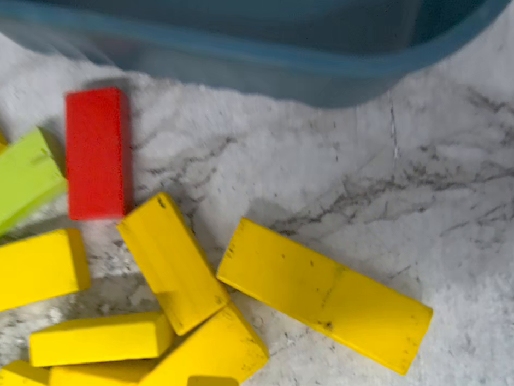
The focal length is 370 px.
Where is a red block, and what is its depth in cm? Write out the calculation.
Pixel: (97, 110)
Endpoints: (66, 154), (130, 153)
Apparent size = sqrt((130 - 66)**2 + (154 - 153)**2) = 64 px
Physical size ~ 3.2 cm
Depth = focal length * physical size / apparent size = 370 * 3.2 / 64 = 18.5 cm
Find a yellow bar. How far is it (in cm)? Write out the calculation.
Pixel: (370, 318)
Endpoints: (227, 249), (420, 343)
Apparent size = sqrt((420 - 227)**2 + (343 - 249)**2) = 215 px
Physical size ~ 9.2 cm
Depth = focal length * physical size / apparent size = 370 * 9.2 / 215 = 15.8 cm
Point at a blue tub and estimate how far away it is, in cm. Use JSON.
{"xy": [305, 10], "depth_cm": 18.2}
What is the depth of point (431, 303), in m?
0.171
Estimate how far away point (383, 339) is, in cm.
16.0
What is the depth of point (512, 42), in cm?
16.9
